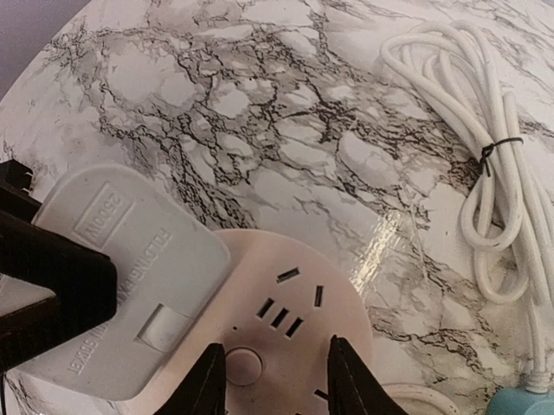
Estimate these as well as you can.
Input: How far is it from the spot at pixel (224, 44) over to the spot at pixel (144, 325)? [cm]
Output: Roughly 19.8 centimetres
Input: What is the depth value of the spot at pixel (268, 18)? [cm]
Output: Roughly 20.3 centimetres
Input: how far is it the spot at pixel (268, 18) to the spot at pixel (260, 201)
[cm]
Output: Roughly 15.1 centimetres
Input: Measured from the camera, is the spot at pixel (224, 44) farther than the spot at pixel (260, 201)?
Output: Yes
Input: Quick one: depth of the spot at pixel (57, 45)? [cm]
Output: Roughly 25.0 centimetres
Input: Need to know if the spot at pixel (144, 325) is further from the camera than the spot at pixel (246, 240).
Output: No
Input: Estimate depth: the spot at pixel (364, 297). [cm]
Output: Roughly 13.4 centimetres
